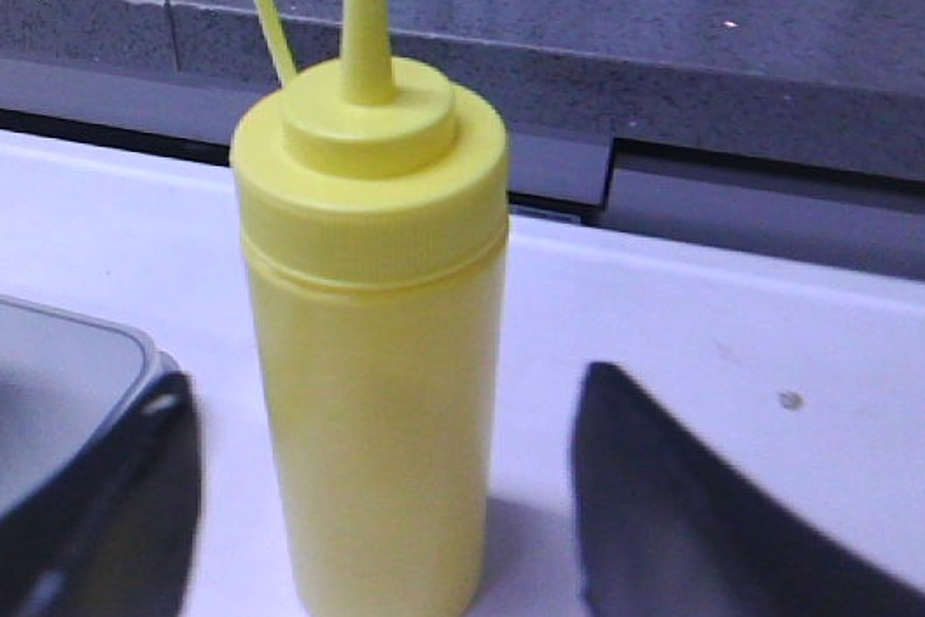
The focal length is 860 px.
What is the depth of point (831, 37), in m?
0.39
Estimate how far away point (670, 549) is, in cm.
10.3
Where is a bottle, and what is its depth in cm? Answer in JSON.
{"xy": [369, 168], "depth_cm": 16.9}
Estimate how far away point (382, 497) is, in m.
0.21
